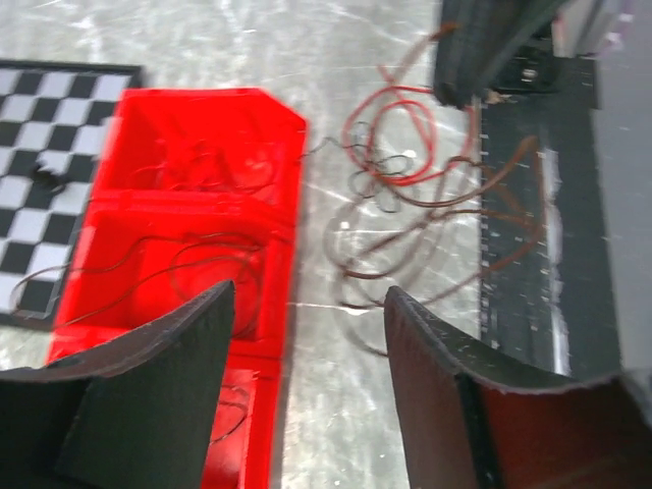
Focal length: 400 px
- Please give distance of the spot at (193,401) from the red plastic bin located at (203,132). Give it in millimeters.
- approximately 377 mm
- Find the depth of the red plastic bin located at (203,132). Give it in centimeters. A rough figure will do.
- approximately 43 cm
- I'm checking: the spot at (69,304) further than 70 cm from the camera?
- no
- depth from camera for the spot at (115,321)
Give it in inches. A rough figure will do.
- approximately 14 in
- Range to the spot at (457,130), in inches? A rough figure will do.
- approximately 17 in
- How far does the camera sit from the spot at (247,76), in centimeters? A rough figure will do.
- approximately 48 cm
